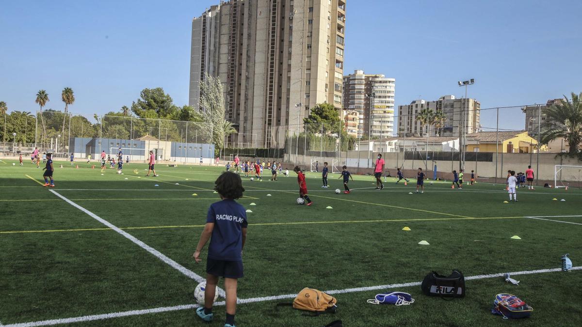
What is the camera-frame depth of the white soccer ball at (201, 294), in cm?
518.4
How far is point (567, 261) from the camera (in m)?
7.27
